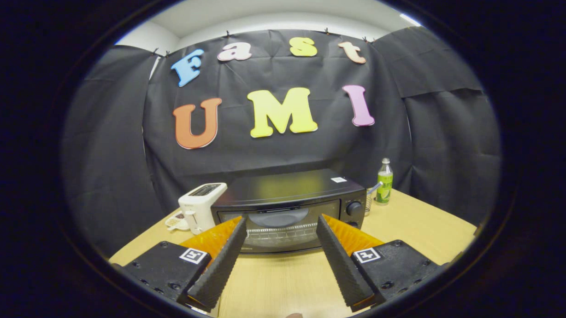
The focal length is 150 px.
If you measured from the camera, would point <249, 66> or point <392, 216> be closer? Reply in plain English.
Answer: That would be point <392, 216>.
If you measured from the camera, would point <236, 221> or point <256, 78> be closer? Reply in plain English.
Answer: That would be point <236, 221>.
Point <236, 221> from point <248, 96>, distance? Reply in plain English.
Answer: Roughly 77.3 centimeters.
